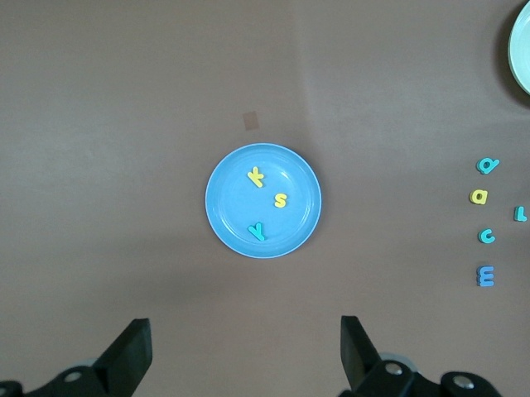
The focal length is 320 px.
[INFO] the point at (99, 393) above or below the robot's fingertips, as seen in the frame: below
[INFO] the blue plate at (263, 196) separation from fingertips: 40.5 cm
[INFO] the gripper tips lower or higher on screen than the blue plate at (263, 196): lower
